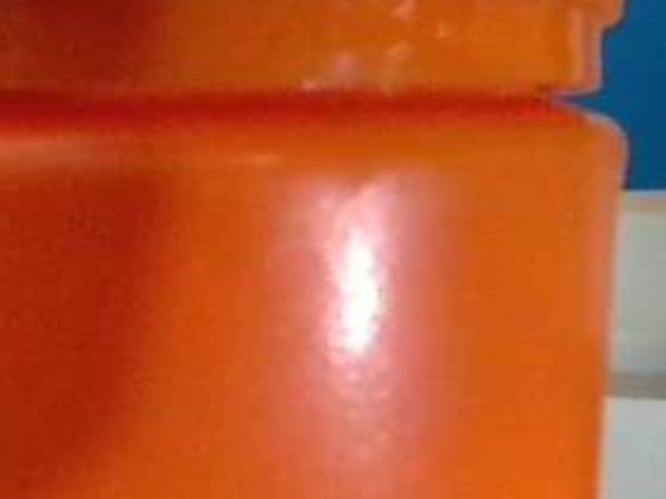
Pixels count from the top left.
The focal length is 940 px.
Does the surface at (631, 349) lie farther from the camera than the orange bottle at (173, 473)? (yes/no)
Yes

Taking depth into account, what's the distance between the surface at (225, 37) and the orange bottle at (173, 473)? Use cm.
Approximately 2.1 cm

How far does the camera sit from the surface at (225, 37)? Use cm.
Approximately 4.6 cm

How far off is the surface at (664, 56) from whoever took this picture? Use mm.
Approximately 635 mm

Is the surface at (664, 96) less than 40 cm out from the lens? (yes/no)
No

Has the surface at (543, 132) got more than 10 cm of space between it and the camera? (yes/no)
No

